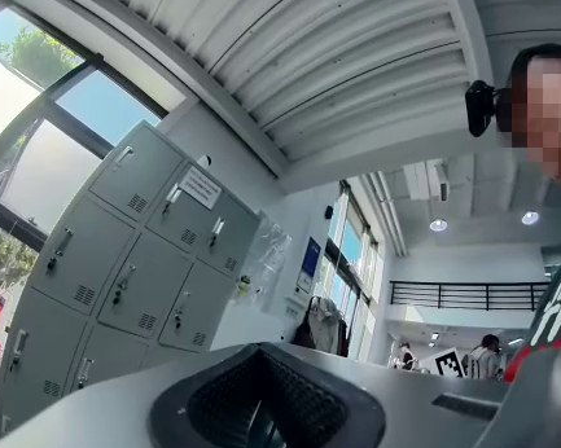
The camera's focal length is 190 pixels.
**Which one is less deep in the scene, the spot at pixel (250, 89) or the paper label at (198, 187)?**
The paper label at (198, 187)

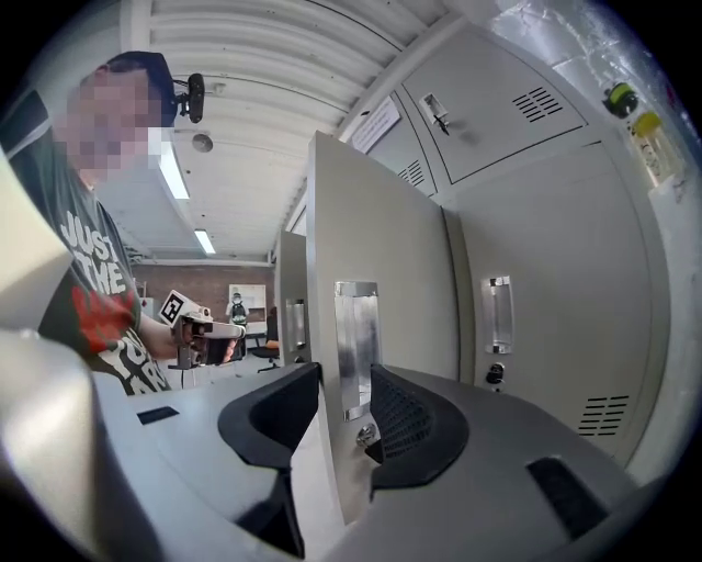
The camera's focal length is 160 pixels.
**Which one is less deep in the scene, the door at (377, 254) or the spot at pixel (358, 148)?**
The door at (377, 254)

